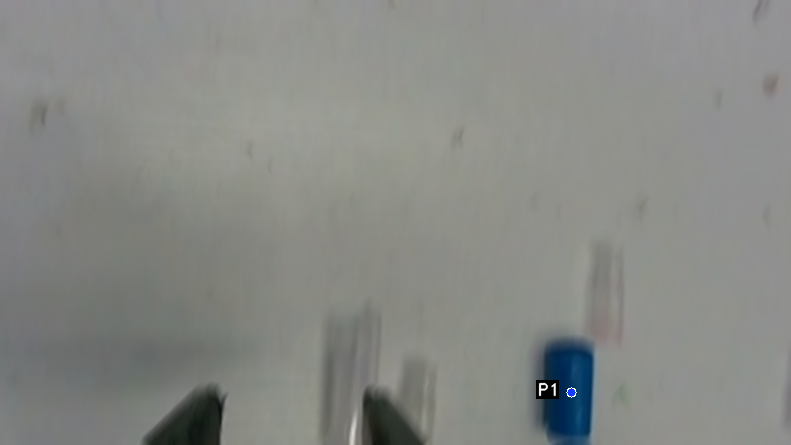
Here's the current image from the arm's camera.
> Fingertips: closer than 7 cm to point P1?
no
